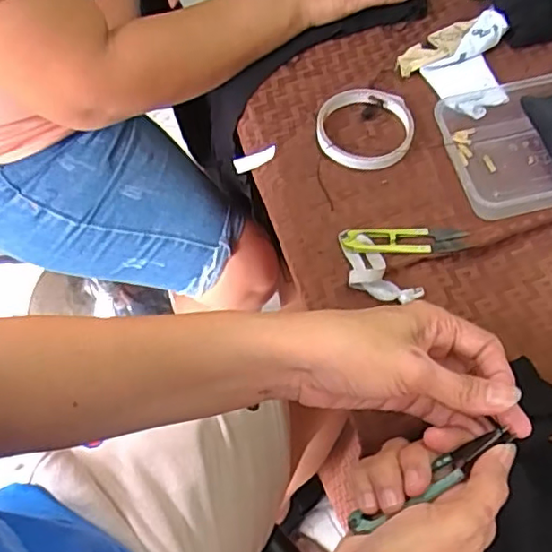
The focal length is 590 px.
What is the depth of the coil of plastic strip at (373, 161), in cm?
52.3
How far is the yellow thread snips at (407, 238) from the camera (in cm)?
46.8
